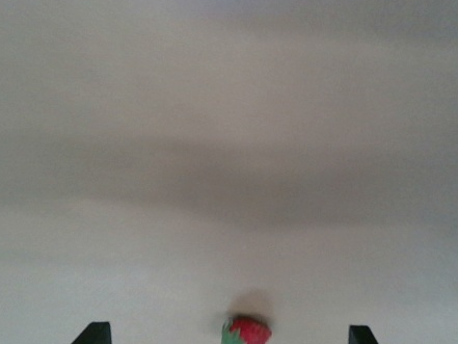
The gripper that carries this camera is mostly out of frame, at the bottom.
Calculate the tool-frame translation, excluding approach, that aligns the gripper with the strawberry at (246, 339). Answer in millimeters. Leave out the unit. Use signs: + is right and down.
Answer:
[2, 61]
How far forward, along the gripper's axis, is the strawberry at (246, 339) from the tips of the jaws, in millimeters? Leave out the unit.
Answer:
110
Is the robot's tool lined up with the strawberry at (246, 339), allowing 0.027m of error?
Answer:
no
